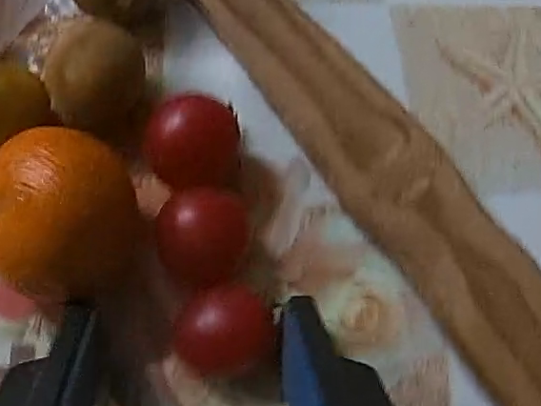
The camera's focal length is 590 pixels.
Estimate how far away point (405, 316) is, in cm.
12.5
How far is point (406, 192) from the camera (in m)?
0.126
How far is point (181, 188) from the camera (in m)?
0.128
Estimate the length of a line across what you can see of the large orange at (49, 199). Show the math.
Actual size ≈ 3.6 cm
Opposite edges: (30, 128), (78, 300)
Size in pixels = √((78 − 30)² + (300 − 128)²) = 179 px
